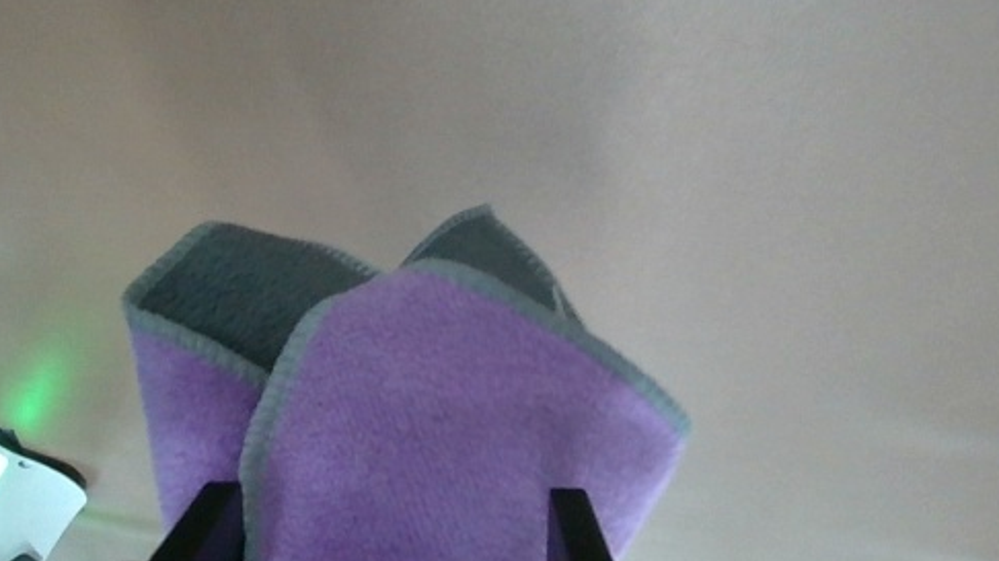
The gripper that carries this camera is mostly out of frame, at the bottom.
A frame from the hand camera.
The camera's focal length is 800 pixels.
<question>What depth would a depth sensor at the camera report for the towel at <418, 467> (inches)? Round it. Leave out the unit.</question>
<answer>6</answer>
